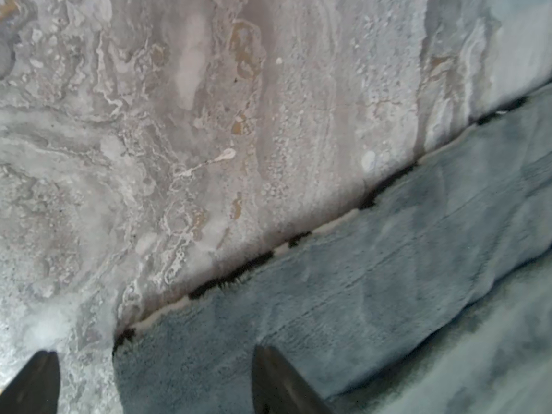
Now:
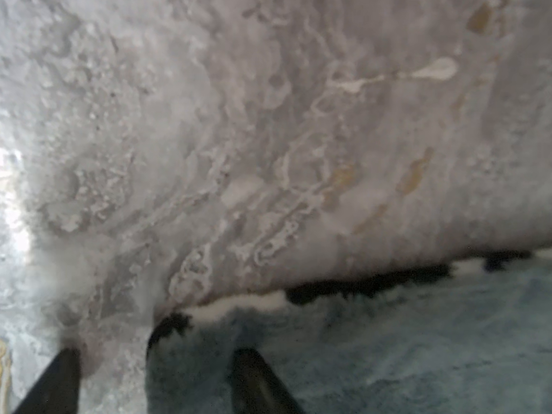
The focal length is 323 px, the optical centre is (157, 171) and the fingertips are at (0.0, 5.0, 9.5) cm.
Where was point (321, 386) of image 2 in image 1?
[231, 353]
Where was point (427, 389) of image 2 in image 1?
[294, 332]
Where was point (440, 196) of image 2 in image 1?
[255, 214]
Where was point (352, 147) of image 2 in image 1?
[198, 202]
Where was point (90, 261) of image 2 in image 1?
[64, 312]
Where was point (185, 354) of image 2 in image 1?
[134, 351]
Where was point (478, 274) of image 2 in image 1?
[285, 251]
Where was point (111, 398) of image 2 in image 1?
[97, 413]
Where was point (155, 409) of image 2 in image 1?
[124, 397]
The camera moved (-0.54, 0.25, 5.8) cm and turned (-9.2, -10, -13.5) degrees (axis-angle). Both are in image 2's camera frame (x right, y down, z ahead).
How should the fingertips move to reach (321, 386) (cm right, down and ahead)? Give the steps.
Match in image 1: (231, 353)
Lens distortion: small
Without the rotation = (231, 353) rotated by (9.2, 10, 13.5) degrees = (246, 314)
Shift in x = 246 - 321 = -75 px
Pixels from centre = 246 - 157 = 89 px
Depth = (focal length · move right - pixels from centre · move ahead) / shift = (323 · (-0.54) - 89 · 5.8) / (-75) = (-174.42 - 516.2) / (-75) = -690.62 / (-75) = 9.2 cm
Right of the camera ≈ 4.7 cm
Down from the camera ≈ 5.7 cm
Offset = (right, down, depth) - fingertips = (4.7, 5.7, 9.2) - (0.0, 5.0, 9.5) = (4.7, 0.7, -0.3) cm
Between the fingers? maybe
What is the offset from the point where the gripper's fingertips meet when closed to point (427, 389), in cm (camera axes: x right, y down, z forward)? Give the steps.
Match in image 1: (294, 332)
Lens distortion: small
Without the rotation = (294, 332) rotated by (9.2, 10, 13.5) degrees = (315, 315)
Shift in x = 315 - 427 = -112 px
Pixels from centre = 315 - 157 = 158 px
Depth = (focal length · move right - pixels from centre · move ahead) / shift = (323 · (-0.54) - 158 · 5.8) / (-112) = (-174.42 - 916.4) / (-112) = -1090.82 / (-112) = 9.7 cm
Right of the camera ≈ 8.2 cm
Down from the camera ≈ 6.1 cm
Offset = (right, down, depth) - fingertips = (8.2, 6.1, 9.7) - (0.0, 5.0, 9.5) = (8.2, 1.1, 0.2) cm
Between the fingers? no
